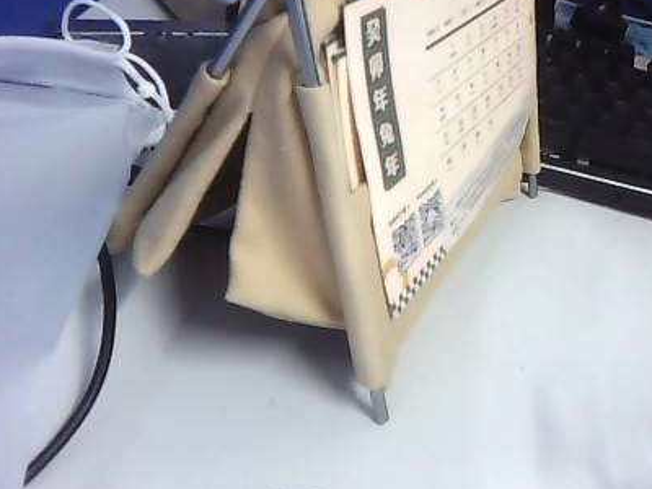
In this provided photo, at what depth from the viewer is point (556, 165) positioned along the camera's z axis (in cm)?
39.1

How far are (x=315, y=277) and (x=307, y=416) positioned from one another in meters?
0.05

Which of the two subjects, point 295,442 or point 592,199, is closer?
point 295,442

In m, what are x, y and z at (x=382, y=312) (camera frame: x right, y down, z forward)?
(0.019, 0.023, 0.254)

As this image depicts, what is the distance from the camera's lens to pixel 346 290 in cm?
23.7

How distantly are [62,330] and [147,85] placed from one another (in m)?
0.13

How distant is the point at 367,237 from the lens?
0.793 ft

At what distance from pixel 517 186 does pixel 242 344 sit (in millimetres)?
186

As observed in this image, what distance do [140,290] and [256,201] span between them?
88 mm

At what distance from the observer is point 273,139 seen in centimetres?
22.2

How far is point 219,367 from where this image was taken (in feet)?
0.90

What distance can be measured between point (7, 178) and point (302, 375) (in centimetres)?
15.6

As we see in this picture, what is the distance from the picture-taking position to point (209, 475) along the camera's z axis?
241mm

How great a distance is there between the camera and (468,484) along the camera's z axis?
25.5cm

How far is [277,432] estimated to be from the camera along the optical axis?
25.7 centimetres

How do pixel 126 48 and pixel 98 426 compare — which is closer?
pixel 98 426

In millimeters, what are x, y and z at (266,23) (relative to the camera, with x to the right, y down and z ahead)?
(-17, -64, 213)

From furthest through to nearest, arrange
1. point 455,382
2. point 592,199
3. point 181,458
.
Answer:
point 592,199
point 455,382
point 181,458

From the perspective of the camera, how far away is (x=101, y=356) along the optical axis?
26.2cm

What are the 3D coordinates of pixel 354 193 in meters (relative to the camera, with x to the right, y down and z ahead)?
(0.009, -0.016, 0.232)

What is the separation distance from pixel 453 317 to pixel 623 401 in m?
0.07

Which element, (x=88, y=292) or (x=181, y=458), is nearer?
(x=181, y=458)

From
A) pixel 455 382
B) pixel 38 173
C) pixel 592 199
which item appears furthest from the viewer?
pixel 592 199
